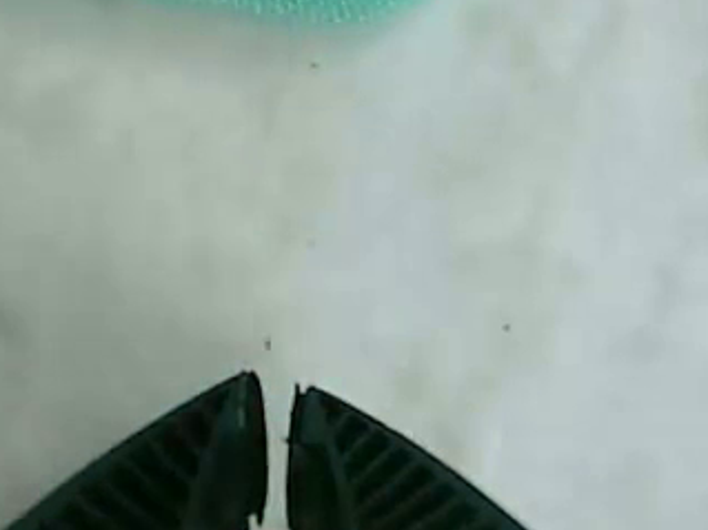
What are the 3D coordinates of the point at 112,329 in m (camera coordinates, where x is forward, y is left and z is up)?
(0.153, 0.037, -0.010)

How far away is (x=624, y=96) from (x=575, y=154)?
0.01 metres

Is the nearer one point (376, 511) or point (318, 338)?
point (376, 511)

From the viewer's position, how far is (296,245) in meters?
0.17

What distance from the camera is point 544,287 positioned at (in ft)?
0.58

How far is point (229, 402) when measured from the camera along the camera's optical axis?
12.6 cm

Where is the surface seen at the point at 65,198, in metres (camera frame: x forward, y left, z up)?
(0.155, 0.045, 0.010)

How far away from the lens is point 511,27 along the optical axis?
0.592 ft

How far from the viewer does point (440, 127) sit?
0.574ft

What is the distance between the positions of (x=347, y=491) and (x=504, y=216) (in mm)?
76

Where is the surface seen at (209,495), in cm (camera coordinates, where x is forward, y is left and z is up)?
(11.5, 1.7, -2.7)

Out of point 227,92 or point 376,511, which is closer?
point 376,511

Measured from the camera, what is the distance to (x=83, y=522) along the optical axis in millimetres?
105

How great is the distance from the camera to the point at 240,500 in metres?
0.12

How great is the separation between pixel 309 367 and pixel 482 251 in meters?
0.04

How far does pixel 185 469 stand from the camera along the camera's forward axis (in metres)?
0.12

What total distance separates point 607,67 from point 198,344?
91 mm

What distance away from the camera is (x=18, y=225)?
0.15 meters

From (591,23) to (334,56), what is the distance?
0.05 metres

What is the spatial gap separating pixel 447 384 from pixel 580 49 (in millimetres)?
66
